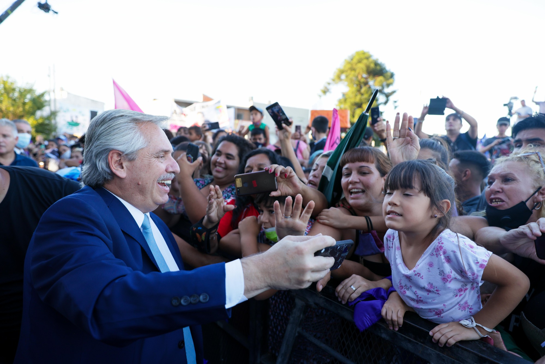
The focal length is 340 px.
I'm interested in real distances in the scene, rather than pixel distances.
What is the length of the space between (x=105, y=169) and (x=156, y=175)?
9.6 inches

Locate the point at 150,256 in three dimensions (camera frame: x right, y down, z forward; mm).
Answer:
(-603, 367, 1688)

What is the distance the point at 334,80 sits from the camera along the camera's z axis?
31016 mm

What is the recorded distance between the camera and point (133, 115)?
178 cm

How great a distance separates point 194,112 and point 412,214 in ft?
31.3

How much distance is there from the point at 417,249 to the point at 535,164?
1137mm

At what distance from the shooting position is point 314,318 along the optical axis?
6.77ft

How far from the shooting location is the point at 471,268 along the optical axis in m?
1.65

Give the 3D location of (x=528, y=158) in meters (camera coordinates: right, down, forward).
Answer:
(1.75, -0.16, 2.34)

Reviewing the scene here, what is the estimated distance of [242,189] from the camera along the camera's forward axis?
8.65 ft

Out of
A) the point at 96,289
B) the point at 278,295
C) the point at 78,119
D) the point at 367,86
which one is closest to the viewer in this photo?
the point at 96,289

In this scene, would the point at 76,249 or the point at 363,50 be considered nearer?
the point at 76,249

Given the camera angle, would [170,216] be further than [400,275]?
Yes

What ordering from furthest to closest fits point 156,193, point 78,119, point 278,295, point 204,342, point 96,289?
1. point 78,119
2. point 204,342
3. point 278,295
4. point 156,193
5. point 96,289

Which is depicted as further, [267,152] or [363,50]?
[363,50]

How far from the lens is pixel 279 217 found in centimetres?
193

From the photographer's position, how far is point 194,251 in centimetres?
276

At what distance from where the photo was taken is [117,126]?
171 cm

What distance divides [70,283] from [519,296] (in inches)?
76.8

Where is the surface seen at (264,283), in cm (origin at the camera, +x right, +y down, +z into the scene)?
(-3, 36, 121)

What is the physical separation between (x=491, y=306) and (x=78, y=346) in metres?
1.90

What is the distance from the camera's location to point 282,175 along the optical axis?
2.61m

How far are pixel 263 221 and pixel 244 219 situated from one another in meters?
0.15
